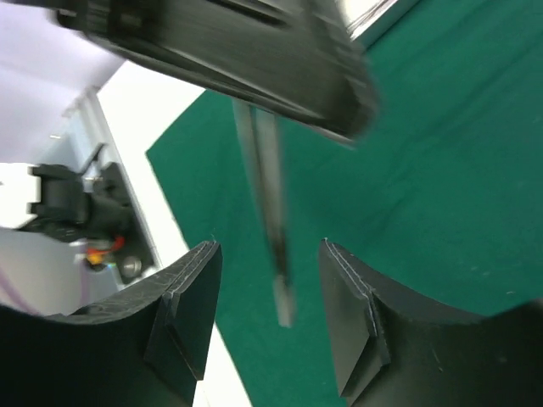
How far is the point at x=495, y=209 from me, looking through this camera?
The depth is 29.2 cm.

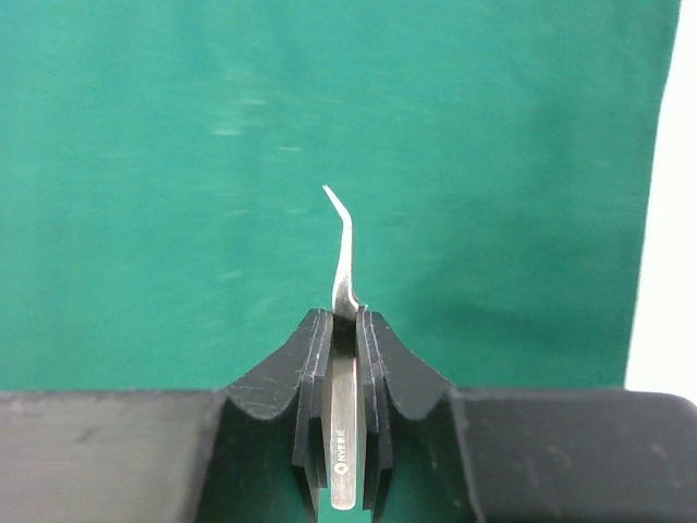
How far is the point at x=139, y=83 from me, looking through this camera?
The depth is 28.6 cm.

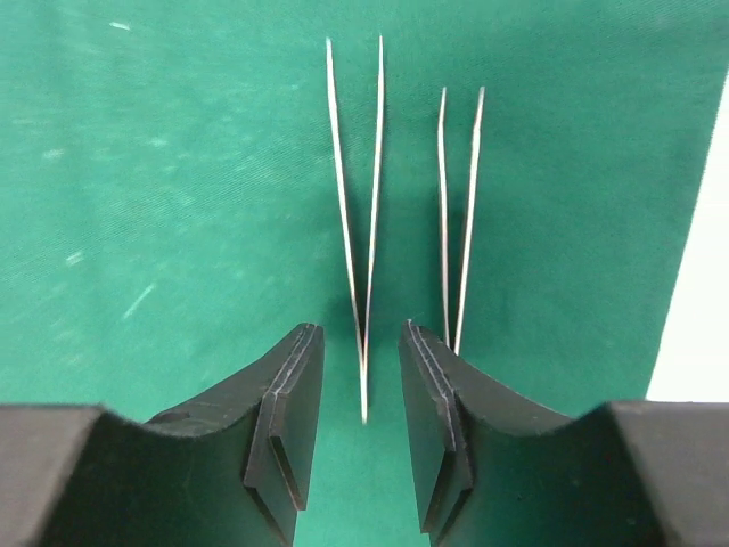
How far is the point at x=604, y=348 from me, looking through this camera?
The depth is 16.2 cm.

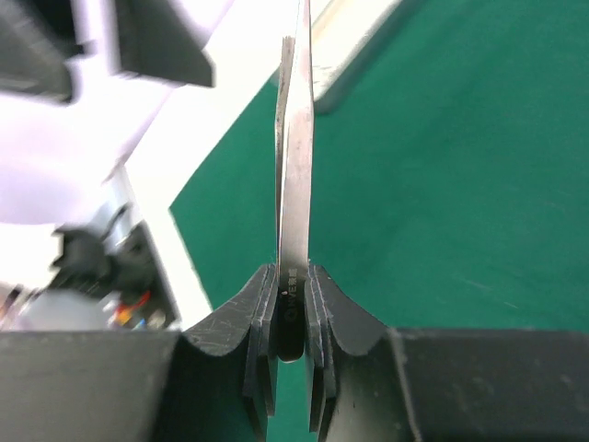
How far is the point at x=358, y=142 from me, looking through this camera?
The depth is 39.3 cm.

